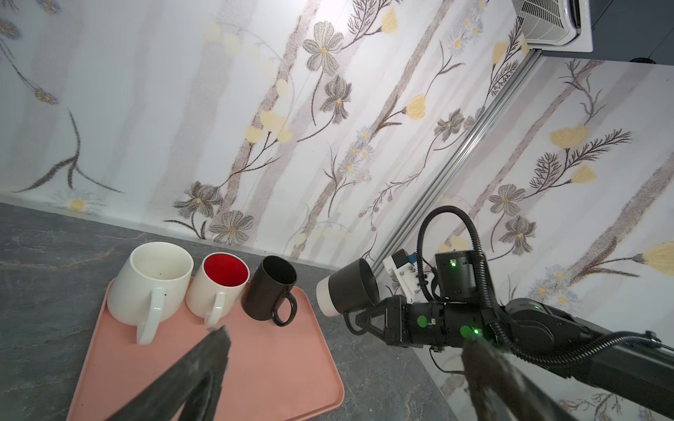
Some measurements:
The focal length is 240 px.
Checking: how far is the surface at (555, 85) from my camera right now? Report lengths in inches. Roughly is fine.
29 in

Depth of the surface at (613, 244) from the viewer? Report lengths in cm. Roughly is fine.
55 cm

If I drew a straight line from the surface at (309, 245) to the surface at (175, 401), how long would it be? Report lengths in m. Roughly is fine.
0.73 m

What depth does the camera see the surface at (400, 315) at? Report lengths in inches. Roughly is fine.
14 in

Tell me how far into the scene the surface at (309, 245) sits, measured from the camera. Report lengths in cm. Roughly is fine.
79 cm

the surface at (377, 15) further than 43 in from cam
no

